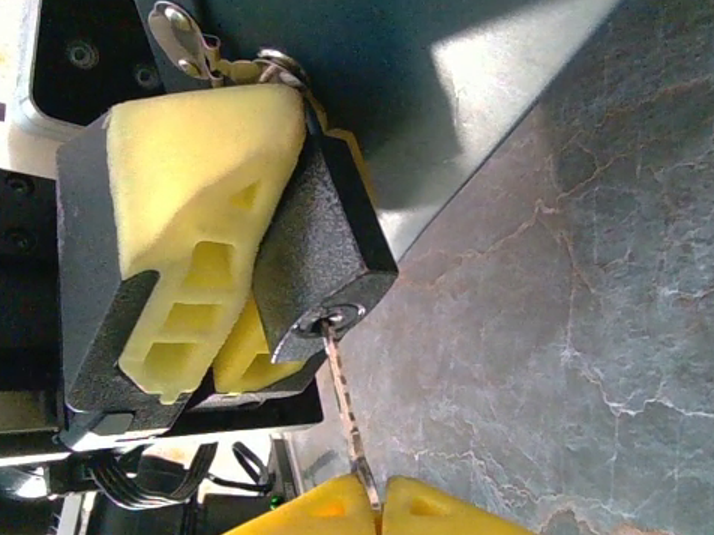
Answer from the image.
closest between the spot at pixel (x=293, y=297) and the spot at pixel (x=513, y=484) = the spot at pixel (x=293, y=297)
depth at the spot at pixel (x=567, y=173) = 18.3 centimetres
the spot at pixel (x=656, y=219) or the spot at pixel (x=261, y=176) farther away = the spot at pixel (x=656, y=219)
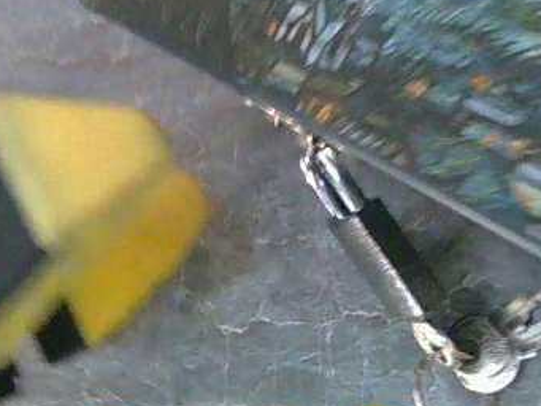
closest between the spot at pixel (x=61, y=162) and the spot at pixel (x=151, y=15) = the spot at pixel (x=61, y=162)
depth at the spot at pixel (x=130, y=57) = 27.5 centimetres
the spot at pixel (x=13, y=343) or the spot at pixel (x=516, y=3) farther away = the spot at pixel (x=13, y=343)
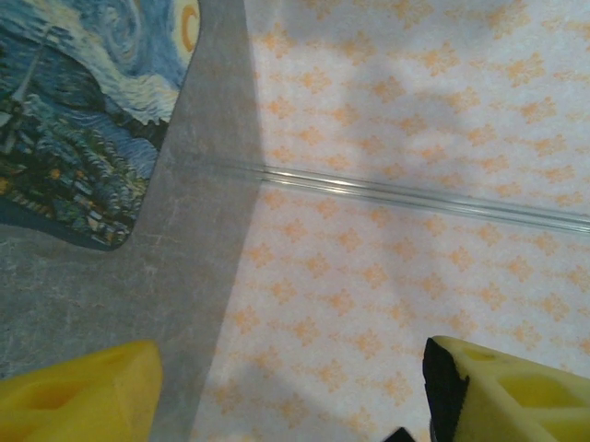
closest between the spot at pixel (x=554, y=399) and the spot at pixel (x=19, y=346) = the spot at pixel (x=554, y=399)
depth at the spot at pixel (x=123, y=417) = 7.3 centimetres
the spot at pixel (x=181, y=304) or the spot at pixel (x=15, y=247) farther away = the spot at pixel (x=181, y=304)
